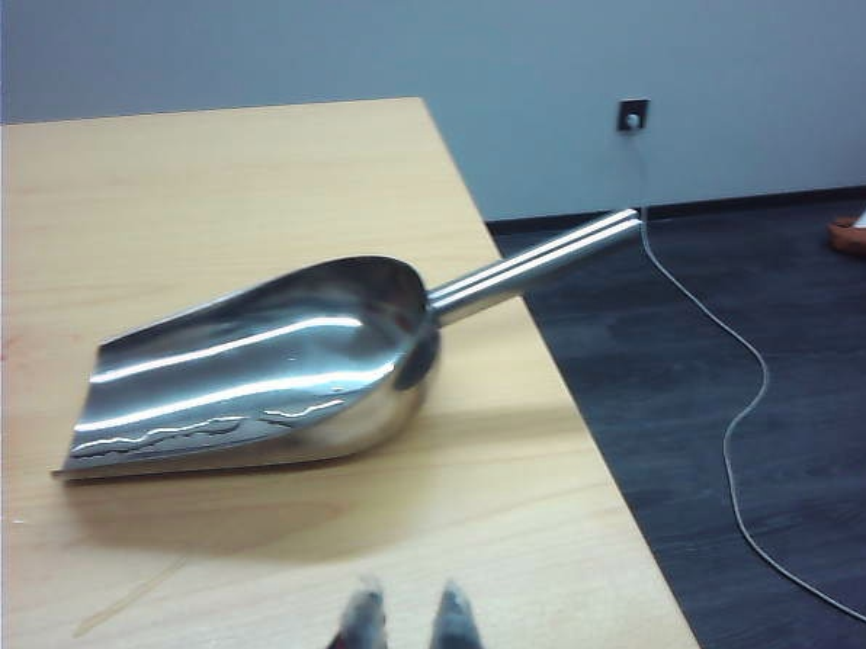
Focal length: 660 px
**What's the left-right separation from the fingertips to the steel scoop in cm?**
left: 7.6 centimetres

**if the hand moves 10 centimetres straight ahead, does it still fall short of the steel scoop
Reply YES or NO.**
YES

